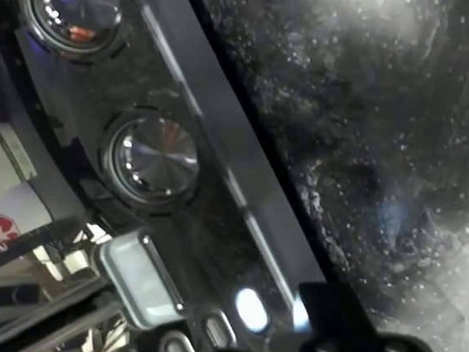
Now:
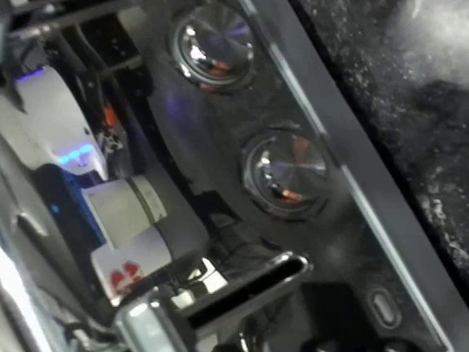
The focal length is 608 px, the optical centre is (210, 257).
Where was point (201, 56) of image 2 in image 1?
[57, 18]
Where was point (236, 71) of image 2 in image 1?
[99, 39]
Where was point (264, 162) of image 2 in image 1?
[127, 147]
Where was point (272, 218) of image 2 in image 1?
[135, 211]
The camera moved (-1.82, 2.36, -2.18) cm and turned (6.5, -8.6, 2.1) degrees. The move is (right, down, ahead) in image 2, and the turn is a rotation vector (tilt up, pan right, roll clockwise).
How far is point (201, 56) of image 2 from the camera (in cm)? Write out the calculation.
In image 1: (57, 18)
Lens distortion: small
With the camera's turn undone = (57, 18) rotated by (-6.5, 8.6, -2.1) degrees = (148, 103)
Shift in x = 148 - 201 = -53 px
Pixels from centre = 148 - 210 = -62 px
Depth = (focal length · move right - pixels from centre · move ahead) / shift = (608 · (-1.82) - (-62) · (-2.18)) / (-53) = (-1106.56 - 135.16) / (-53) = -1241.72 / (-53) = 23.4 cm
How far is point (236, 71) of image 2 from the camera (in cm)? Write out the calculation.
In image 1: (99, 39)
Lens distortion: small
With the camera's turn undone = (99, 39) rotated by (-6.5, 8.6, -2.1) degrees = (187, 119)
Shift in x = 187 - 236 = -49 px
Pixels from centre = 187 - 210 = -23 px
Depth = (focal length · move right - pixels from centre · move ahead) / shift = (608 · (-1.82) - (-23) · (-2.18)) / (-49) = (-1106.56 - 50.14) / (-49) = -1156.7 / (-49) = 23.6 cm
